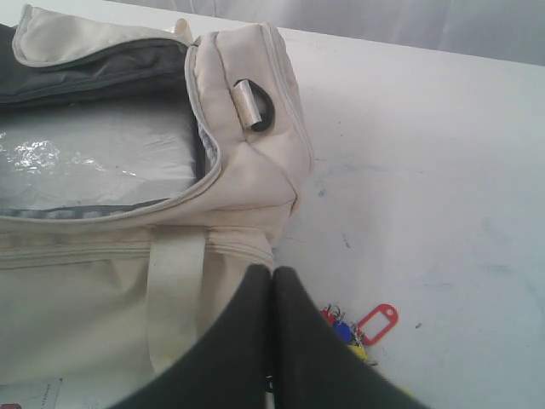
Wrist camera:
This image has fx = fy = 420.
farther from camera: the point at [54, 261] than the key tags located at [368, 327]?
nope
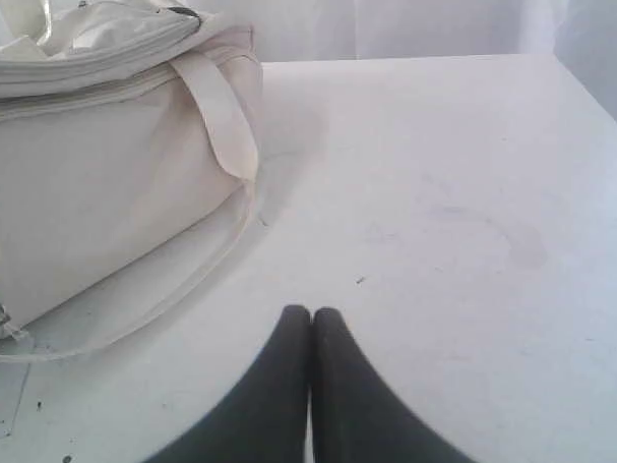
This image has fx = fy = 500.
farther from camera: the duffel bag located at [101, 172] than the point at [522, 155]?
nope
